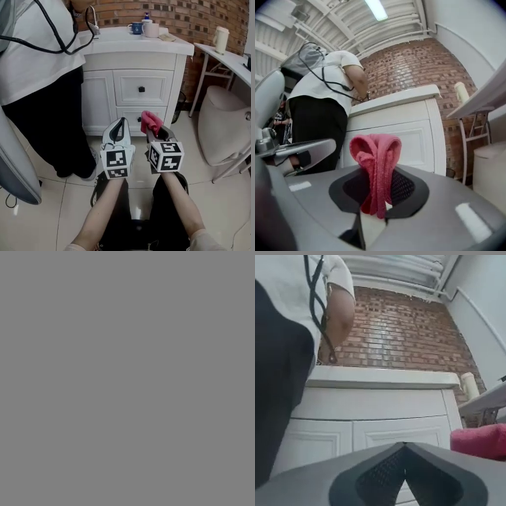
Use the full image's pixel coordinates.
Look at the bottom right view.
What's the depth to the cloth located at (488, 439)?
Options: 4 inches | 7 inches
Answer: 4 inches
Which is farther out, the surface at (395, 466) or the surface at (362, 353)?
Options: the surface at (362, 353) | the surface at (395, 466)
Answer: the surface at (362, 353)
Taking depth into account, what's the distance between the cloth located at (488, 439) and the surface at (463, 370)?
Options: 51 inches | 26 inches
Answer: 51 inches
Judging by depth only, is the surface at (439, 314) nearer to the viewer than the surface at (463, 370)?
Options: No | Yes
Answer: No
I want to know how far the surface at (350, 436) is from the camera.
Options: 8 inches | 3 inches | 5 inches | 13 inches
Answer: 13 inches
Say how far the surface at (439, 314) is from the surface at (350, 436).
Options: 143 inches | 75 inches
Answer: 75 inches
